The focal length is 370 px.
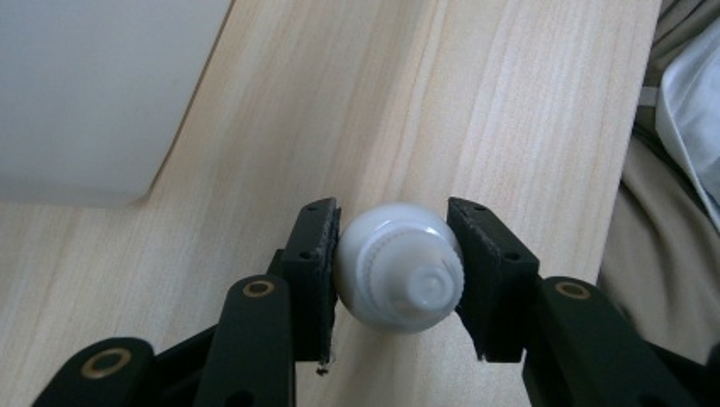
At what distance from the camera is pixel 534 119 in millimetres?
140

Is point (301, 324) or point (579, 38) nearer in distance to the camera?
point (301, 324)

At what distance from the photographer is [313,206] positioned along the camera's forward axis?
0.352ft

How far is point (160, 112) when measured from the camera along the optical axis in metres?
0.116

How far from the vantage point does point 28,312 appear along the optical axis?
0.132 metres

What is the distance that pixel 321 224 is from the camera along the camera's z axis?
0.090 meters

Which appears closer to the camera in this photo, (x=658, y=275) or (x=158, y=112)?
(x=158, y=112)

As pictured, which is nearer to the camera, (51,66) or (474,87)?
(51,66)

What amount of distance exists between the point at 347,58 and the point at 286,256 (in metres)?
0.093

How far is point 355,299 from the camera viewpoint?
0.084 metres

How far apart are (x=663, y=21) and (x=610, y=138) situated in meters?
0.180

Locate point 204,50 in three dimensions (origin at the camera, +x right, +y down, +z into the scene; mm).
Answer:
(-54, -54, 128)

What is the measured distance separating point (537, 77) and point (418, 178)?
0.062m

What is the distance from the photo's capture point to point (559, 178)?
0.138 m

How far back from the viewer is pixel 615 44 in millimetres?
143

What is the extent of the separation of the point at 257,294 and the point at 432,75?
108mm

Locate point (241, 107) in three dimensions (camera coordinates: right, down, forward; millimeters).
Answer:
(-45, -36, 138)

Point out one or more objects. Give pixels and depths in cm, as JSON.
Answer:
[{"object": "ribbed screw cap", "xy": [399, 277], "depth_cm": 7.6}, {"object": "wooden table", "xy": [476, 102], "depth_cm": 14.0}]
